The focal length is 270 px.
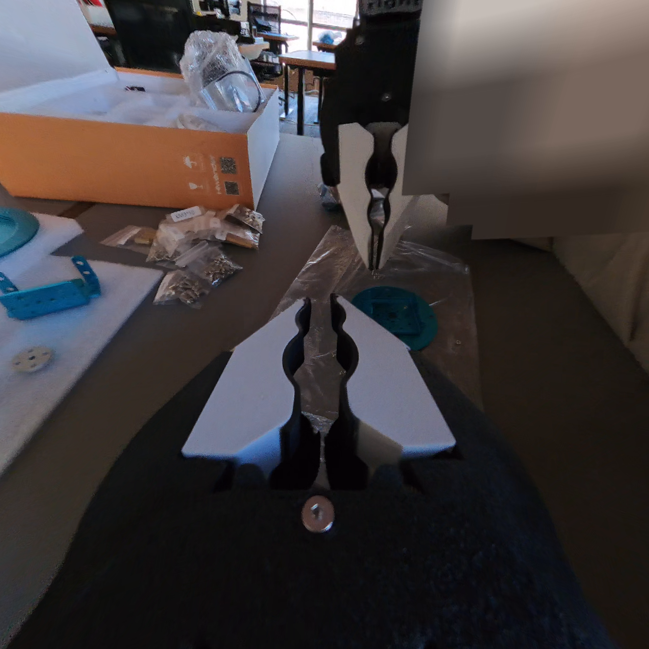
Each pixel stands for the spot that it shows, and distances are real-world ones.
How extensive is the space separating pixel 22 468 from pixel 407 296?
292 millimetres

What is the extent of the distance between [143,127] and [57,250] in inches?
5.88

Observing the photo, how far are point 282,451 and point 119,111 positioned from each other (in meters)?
0.503

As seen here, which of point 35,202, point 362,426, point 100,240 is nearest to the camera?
point 362,426

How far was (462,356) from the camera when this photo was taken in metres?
0.228

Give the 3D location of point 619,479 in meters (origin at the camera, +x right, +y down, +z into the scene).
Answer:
(0.187, 0.099, 0.173)

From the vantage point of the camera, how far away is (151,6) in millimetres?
1434

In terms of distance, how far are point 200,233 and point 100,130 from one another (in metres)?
0.143

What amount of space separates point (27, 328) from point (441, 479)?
283 mm

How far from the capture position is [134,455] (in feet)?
0.206

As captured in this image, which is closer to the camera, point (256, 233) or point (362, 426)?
point (362, 426)

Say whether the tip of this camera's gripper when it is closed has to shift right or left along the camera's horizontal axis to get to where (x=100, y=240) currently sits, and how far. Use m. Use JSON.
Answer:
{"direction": "left", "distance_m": 0.235}

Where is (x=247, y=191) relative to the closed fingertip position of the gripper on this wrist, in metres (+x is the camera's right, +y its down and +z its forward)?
(-0.092, -0.144, 0.172)

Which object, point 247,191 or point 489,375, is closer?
point 489,375

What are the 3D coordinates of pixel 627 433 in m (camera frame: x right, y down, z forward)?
(0.218, 0.078, 0.196)

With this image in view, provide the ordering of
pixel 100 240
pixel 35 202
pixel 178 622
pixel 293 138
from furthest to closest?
pixel 293 138 > pixel 35 202 > pixel 100 240 > pixel 178 622

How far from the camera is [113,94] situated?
437 mm

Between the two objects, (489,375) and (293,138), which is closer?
(489,375)

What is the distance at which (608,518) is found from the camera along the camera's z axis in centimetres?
15.8

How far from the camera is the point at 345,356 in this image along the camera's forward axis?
109 mm

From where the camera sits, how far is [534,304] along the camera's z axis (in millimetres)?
285

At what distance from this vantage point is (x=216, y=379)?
8.3 centimetres

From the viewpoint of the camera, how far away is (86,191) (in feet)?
1.050

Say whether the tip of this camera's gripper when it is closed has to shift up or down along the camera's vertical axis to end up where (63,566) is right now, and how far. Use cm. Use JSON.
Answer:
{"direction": "down", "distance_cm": 5.6}

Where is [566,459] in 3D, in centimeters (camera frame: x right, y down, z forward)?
(15.8, 8.9, 17.8)

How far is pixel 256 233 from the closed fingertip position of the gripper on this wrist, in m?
0.207

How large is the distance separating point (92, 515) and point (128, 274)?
0.828 ft
